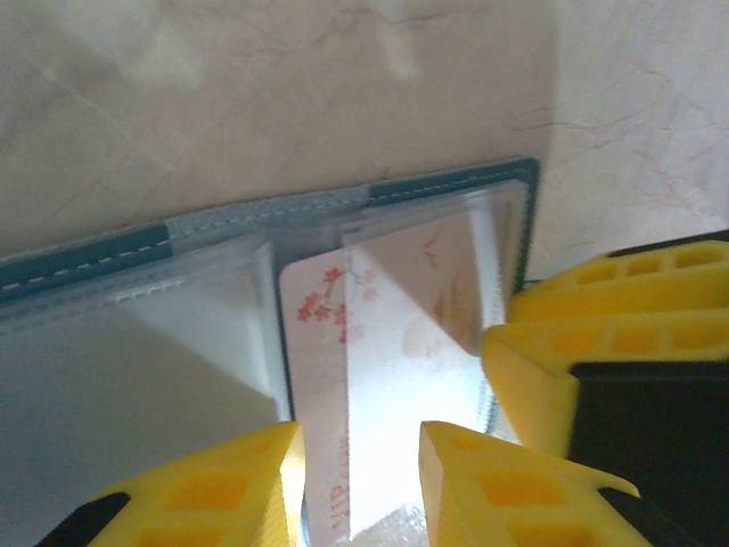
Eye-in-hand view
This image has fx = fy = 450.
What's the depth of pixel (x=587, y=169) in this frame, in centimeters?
About 14.3 centimeters.

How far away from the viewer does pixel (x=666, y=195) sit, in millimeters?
About 181 millimeters.

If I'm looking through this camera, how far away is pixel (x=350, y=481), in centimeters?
About 11.7 centimeters.

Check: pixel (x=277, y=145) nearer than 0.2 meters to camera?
Yes.

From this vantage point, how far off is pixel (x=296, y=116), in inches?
About 3.3 inches.

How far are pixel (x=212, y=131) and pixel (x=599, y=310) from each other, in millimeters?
About 107 millimeters.

